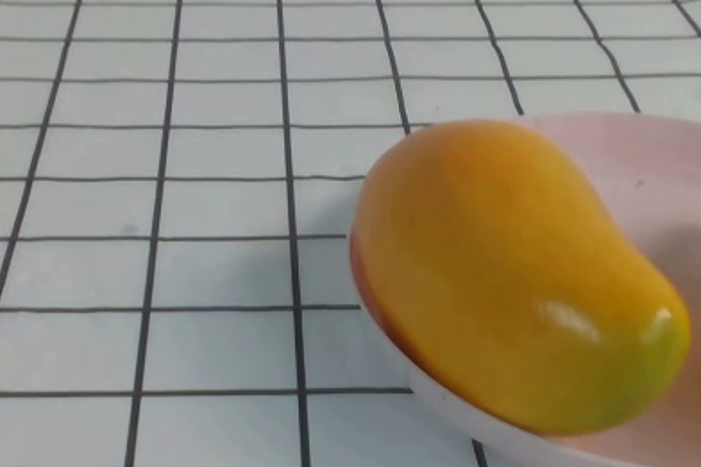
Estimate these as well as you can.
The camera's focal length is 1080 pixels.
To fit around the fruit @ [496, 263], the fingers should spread 6 centimeters.
